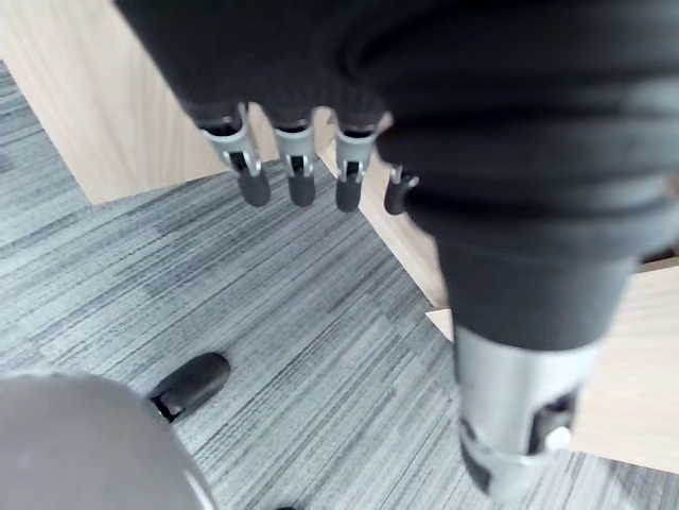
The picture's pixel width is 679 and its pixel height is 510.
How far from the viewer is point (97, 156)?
14.14 inches

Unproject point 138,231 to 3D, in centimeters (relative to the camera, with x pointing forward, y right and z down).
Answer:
(52.5, -34.2, -5.4)

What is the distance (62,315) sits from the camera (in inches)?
18.01

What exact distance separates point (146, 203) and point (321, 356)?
40.3 centimetres

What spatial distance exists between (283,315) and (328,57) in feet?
1.869

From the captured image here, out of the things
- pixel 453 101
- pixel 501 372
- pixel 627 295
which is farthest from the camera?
pixel 627 295

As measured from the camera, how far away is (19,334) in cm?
43.1

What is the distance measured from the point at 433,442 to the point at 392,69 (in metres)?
0.750

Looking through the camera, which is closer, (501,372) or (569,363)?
(569,363)

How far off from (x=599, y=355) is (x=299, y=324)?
19.56 inches

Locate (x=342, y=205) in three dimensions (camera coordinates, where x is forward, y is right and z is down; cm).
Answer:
(16.8, -0.3, -3.1)

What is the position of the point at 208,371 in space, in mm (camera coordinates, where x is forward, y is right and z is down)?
(510, -222, 169)

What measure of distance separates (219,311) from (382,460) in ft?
1.340

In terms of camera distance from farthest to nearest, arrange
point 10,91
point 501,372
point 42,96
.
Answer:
1. point 10,91
2. point 42,96
3. point 501,372

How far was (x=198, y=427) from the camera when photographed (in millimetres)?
493

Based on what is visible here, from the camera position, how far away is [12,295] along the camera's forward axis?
43.8 cm

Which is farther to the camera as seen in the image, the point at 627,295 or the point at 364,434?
the point at 364,434

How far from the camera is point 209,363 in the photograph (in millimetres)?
516

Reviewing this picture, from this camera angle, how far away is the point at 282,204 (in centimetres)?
64.6

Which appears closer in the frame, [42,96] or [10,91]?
[42,96]

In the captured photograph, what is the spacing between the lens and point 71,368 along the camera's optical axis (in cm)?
44.7

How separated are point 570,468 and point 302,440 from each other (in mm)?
702

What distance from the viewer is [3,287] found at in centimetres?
43.6
